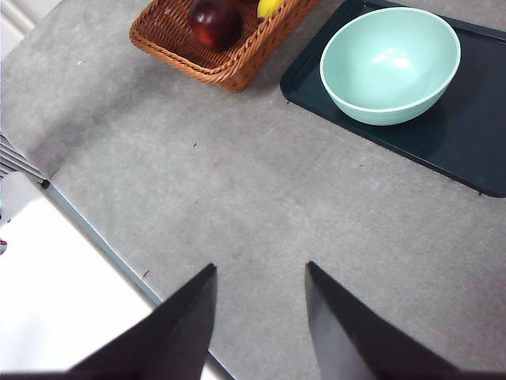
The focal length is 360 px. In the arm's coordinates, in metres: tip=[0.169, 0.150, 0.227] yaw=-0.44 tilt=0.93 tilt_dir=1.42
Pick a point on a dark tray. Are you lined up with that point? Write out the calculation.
Dark tray: pixel (457, 138)
Spot straight below the gripper: (346, 341)
Error right in the picture ~ 0.120 m
Error up in the picture ~ 0.170 m
Picture right, in the arm's axes = (cos(yaw), sin(yaw)) = (cos(-0.44), sin(-0.44)) = (0.905, -0.426)
Picture up, in the arm's axes = (-sin(yaw), cos(yaw)) = (0.426, 0.905)
Move = error right * picture right + error up * picture up = 0.120 * (0.905, -0.426) + 0.170 * (0.426, 0.905) = (0.181, 0.103) m
Target = tip + move = (0.169, 0.150) + (0.181, 0.103) = (0.350, 0.253) m
Distance to move = sqrt(0.181**2 + 0.103**2) = 0.208 m
Lined up (within 0.02 m)? 0.208 >= 0.02, so no
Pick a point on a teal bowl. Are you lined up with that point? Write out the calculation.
Teal bowl: pixel (389, 63)
Spot straight below the gripper: (346, 341)
Error right in the picture ~ 0.077 m
Error up in the picture ~ 0.273 m
Picture right, in the arm's axes = (cos(yaw), sin(yaw)) = (cos(-0.44), sin(-0.44)) = (0.905, -0.426)
Picture up, in the arm's axes = (-sin(yaw), cos(yaw)) = (0.426, 0.905)
Move = error right * picture right + error up * picture up = 0.077 * (0.905, -0.426) + 0.273 * (0.426, 0.905) = (0.186, 0.214) m
Target = tip + move = (0.169, 0.150) + (0.186, 0.214) = (0.355, 0.364) m
Distance to move = sqrt(0.186**2 + 0.214**2) = 0.284 m
Lined up (within 0.02 m)? 0.284 >= 0.02, so no
